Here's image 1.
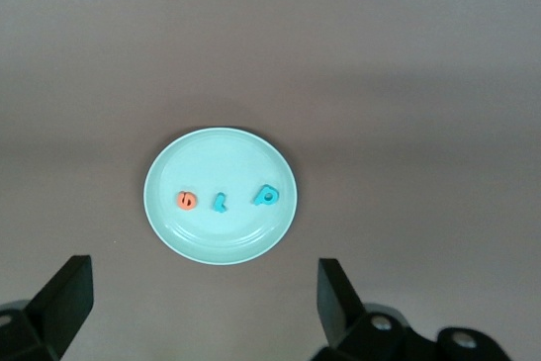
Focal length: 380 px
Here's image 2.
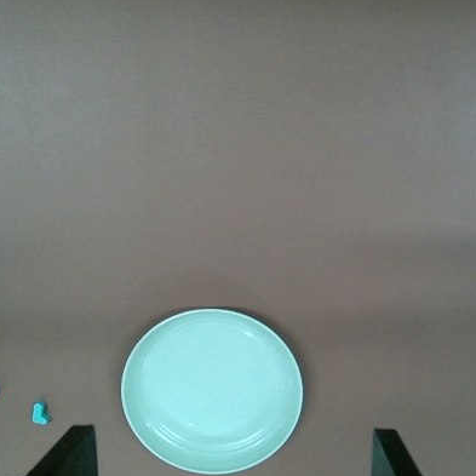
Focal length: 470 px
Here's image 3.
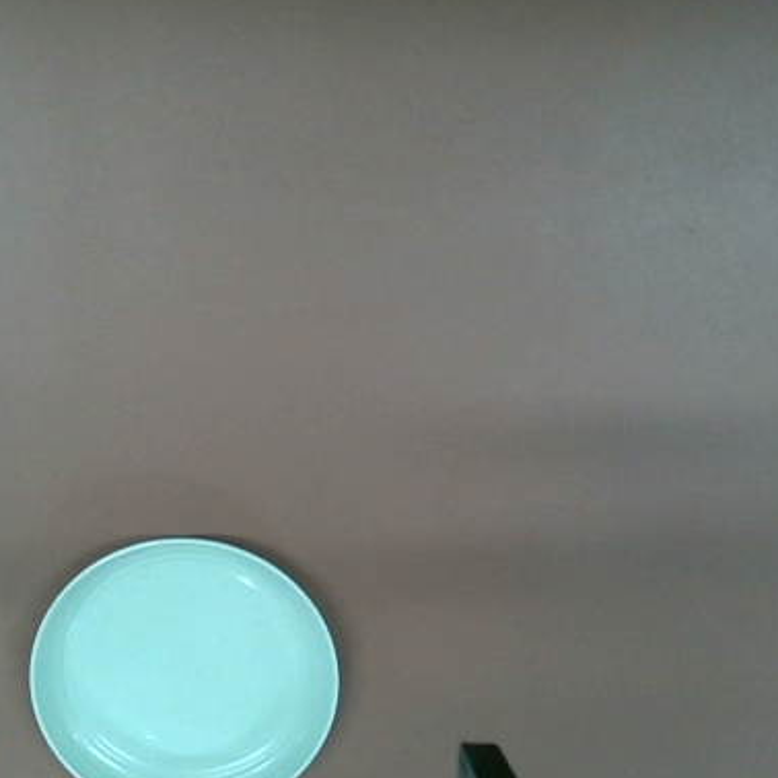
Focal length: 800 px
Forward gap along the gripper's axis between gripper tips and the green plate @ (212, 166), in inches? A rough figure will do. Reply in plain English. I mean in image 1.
That'd be 13 inches.
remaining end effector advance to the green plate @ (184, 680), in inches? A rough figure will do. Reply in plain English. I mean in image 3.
14 inches.
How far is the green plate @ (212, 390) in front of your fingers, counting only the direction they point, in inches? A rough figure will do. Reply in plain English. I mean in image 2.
Around 14 inches to go.
